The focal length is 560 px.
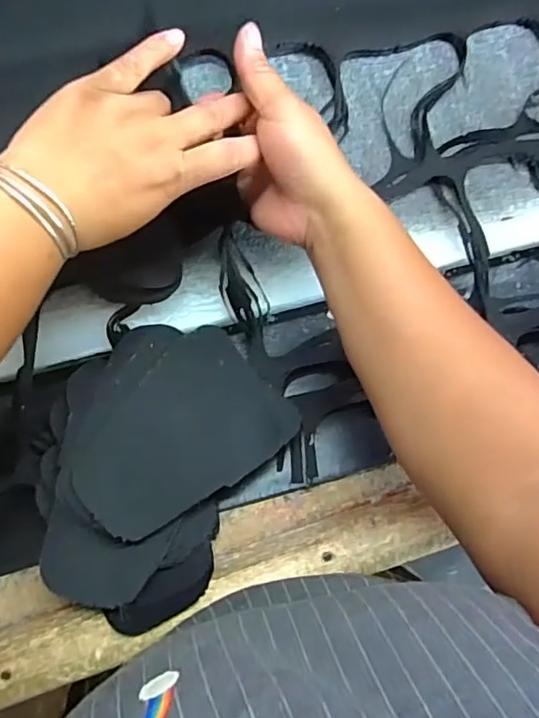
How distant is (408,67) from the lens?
46.1 centimetres

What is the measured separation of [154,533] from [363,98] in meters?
0.376

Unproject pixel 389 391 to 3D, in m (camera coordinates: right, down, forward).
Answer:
(0.074, 0.020, 0.343)

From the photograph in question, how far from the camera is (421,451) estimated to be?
0.332m

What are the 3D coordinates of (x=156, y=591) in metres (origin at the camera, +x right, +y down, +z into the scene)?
(-0.077, 0.157, 0.377)

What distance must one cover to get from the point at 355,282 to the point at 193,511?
19.5cm

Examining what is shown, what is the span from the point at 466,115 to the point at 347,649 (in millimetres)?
420

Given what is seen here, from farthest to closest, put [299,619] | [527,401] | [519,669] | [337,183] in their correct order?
1. [337,183]
2. [527,401]
3. [299,619]
4. [519,669]

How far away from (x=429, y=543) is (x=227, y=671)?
0.232 metres

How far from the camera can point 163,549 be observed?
1.270ft

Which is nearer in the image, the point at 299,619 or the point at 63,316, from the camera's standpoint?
the point at 299,619

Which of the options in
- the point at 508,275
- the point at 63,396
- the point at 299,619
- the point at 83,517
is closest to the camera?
the point at 299,619

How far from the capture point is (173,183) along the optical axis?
0.324m

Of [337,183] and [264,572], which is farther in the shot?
[264,572]

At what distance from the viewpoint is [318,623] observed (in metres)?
0.256

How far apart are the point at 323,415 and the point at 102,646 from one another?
0.227 meters

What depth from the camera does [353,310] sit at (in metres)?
0.350

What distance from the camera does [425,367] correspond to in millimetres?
325

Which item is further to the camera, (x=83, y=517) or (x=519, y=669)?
(x=83, y=517)

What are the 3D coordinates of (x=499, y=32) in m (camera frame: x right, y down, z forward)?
(0.195, -0.276, 0.472)

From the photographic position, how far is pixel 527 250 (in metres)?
0.485

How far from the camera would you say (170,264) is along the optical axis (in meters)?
0.392

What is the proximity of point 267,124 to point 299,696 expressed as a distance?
300 mm
